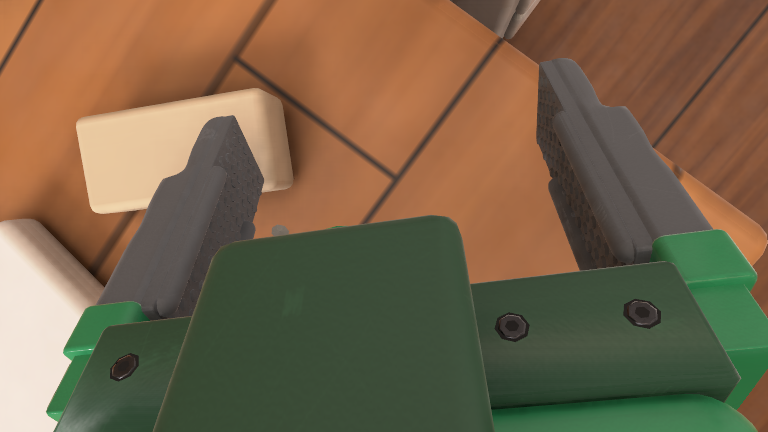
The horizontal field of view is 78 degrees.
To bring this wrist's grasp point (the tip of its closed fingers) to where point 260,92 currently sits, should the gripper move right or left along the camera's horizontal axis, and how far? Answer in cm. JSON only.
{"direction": "left", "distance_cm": 4.9}

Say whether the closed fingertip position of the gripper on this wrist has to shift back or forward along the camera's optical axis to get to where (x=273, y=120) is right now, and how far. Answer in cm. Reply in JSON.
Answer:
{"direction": "forward", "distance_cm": 3.4}

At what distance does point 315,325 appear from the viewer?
0.05 metres

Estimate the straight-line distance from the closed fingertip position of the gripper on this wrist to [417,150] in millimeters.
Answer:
49

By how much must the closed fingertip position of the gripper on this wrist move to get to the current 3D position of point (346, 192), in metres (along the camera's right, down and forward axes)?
(-0.018, 0.019, 0.052)

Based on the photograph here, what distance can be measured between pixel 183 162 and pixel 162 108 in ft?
0.07

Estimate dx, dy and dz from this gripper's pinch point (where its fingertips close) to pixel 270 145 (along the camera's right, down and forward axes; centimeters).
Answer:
(-4.5, 0.2, 2.8)

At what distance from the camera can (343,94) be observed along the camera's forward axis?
204 millimetres

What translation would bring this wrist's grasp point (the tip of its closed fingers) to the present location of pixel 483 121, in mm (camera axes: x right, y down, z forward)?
(40, -10, 43)

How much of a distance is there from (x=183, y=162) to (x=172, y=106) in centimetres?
2.2

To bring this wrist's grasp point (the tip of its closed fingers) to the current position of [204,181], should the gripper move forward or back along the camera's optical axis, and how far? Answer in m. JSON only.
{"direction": "back", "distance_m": 0.028}

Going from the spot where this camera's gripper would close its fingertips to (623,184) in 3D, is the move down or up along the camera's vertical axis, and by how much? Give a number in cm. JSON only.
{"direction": "down", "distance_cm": 2.3}

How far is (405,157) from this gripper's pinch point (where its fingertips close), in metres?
0.05

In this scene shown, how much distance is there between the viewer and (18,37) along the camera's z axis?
21.9cm

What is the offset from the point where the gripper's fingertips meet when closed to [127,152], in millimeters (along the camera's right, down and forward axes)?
(-103, 4, 32)

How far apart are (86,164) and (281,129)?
78 mm

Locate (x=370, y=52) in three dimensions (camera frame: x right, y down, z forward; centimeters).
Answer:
(-0.6, -6.9, 20.1)

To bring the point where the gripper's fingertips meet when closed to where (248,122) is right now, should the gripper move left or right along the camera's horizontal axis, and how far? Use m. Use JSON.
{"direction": "left", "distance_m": 0.053}

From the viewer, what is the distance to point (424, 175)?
203 millimetres

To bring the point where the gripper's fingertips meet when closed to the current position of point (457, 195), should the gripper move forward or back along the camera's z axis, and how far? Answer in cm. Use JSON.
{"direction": "forward", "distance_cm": 4.6}
